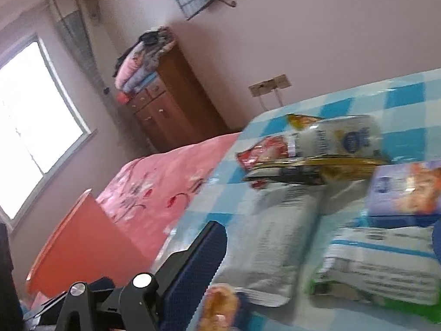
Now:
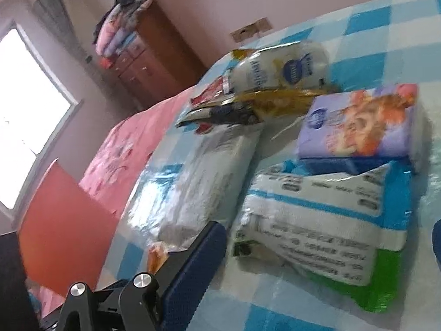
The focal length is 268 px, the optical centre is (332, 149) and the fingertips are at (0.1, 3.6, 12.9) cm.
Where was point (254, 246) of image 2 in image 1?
[334, 285]
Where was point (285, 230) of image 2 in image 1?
[372, 269]
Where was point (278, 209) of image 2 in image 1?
[365, 254]
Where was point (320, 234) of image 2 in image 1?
[402, 270]
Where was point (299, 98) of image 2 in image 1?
[361, 166]
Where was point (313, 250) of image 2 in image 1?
[396, 282]
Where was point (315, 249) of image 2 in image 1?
[398, 281]
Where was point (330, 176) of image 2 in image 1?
[406, 228]
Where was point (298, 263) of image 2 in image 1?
[381, 294]
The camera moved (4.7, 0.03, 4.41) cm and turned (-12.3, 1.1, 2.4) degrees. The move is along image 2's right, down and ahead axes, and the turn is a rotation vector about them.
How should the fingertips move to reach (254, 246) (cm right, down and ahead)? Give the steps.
Match in image 1: (334, 285)
Lens distortion: too large to triangulate
Estimated depth ≈ 14.4 cm
Right of the camera ≈ -4.5 cm
Down from the camera ≈ 5.6 cm
From the fingertips = (right, down, depth) − fingertips = (-4.5, 5.6, 14.4) − (0.1, 3.6, 12.9) = (-4.6, 2.0, 1.5) cm
Between the fingers? no
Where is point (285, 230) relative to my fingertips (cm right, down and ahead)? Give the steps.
Match in image 1: (372, 269)
Lens distortion: significant, but it mostly cancels in the depth
With the camera's turn undone = (372, 269) rotated by (12.3, -1.1, -2.4) degrees = (368, 203)
Disparity in x = 368 − 285 = 83 px
Pixels from centre = 368 − 332 = 36 px
Depth = (focal length × move right − pixels from centre × move ahead) / disparity = (268 × 4.7 − 36 × 4.41) / 83 = (1259.6 − 158.76) / 83 = 1100.84 / 83 = 13.3 cm
Right of the camera = (x − centre x) × depth / focal length = (285 − 332) × 13.3 / 268 = -2.3 cm
Down from the camera = (y − centre y) × depth / focal length = (230 − 149) × 13.3 / 268 = 4.0 cm
From the fingertips = (right, down, depth) − fingertips = (-2.3, 4.0, 13.3) − (0.1, 3.6, 12.9) = (-2.4, 0.4, 0.4) cm
Between the fingers? maybe
